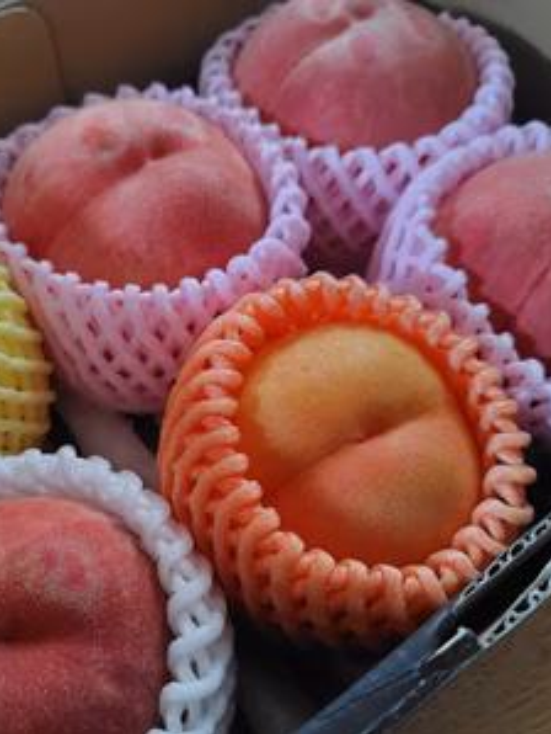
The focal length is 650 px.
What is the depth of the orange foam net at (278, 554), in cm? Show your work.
Endpoints: (156, 469), (533, 469)
Real size ≈ 11.0 cm
Apparent size = 533 − 156 = 377 px
Depth = focal length × real size ÷ apparent size = 650 × 11.0 ÷ 377 = 19.0 cm
